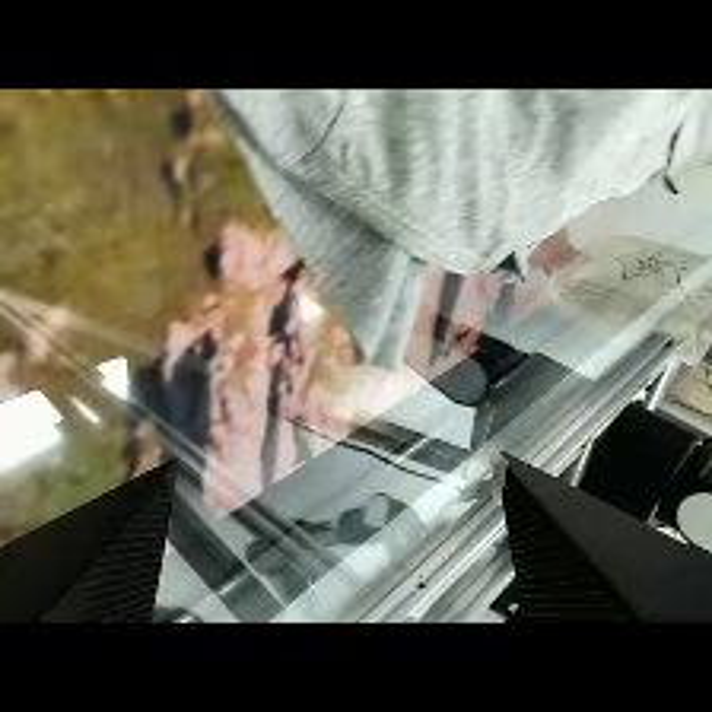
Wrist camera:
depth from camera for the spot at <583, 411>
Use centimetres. 70.8 centimetres
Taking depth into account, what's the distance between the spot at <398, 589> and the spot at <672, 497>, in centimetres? 32.1 centimetres
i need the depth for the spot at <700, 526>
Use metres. 0.683 metres
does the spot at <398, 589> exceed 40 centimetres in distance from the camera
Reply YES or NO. YES
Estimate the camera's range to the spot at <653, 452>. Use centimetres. 70.6 centimetres
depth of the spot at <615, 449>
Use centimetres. 72.4 centimetres
